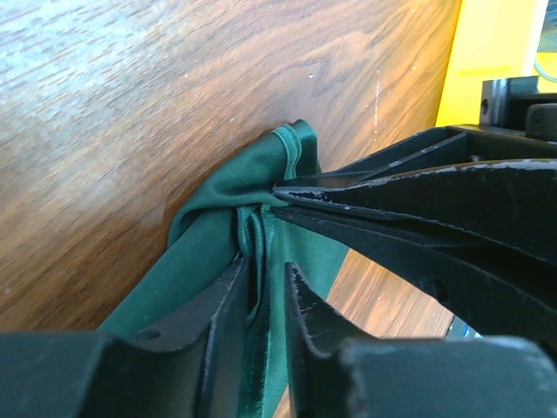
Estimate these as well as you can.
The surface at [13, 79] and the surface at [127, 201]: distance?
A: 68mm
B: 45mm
B
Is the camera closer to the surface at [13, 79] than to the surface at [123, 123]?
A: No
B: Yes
B
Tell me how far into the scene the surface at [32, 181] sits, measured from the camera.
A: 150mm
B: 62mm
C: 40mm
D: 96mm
D
